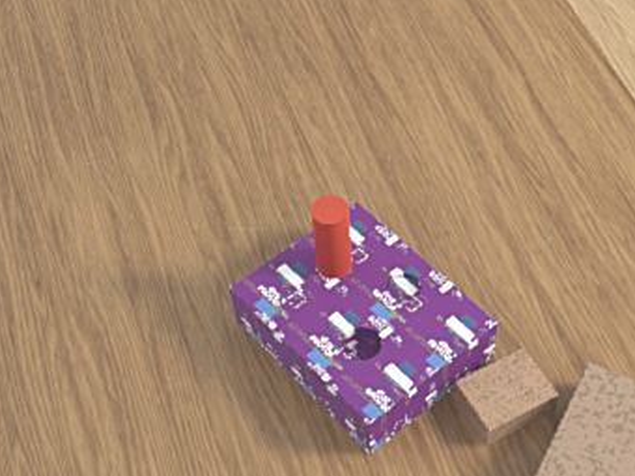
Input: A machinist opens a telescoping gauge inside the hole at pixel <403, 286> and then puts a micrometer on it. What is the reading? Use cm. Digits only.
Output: 2.1
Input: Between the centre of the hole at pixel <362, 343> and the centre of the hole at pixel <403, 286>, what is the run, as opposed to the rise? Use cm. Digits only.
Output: 4.9
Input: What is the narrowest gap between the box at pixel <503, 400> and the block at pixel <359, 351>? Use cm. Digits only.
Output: 0.5
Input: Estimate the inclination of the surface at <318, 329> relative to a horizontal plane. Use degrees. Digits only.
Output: 0
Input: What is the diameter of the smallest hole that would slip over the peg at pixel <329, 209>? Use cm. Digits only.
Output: 2.2
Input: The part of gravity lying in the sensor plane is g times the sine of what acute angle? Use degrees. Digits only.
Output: 39
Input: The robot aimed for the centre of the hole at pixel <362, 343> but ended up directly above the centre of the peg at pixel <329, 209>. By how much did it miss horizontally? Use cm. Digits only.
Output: 6.2
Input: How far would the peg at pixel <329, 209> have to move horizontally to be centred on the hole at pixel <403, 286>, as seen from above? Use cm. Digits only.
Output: 4.7
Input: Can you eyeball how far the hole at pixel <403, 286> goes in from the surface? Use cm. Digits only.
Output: 0.4
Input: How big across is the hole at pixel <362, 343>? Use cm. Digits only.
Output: 2.4
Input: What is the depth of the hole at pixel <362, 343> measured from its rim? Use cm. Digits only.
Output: 1.3
